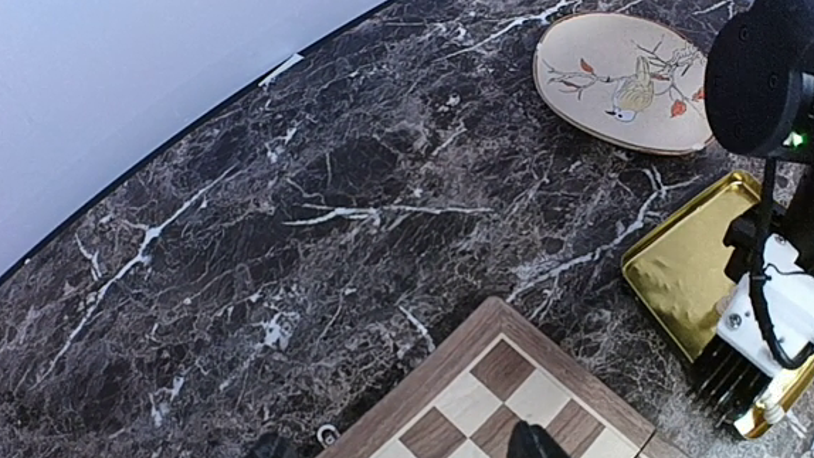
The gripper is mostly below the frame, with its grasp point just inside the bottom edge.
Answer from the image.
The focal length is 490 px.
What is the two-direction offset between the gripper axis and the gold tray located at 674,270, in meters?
It's 0.212 meters right and 0.099 meters down.
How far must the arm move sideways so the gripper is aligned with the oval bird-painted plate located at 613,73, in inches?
Around 8.4 inches right.
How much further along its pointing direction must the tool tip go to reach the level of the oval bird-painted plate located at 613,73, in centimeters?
That'd be 38.9 centimeters.
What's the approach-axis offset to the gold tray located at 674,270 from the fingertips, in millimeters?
Roughly 215 millimeters.
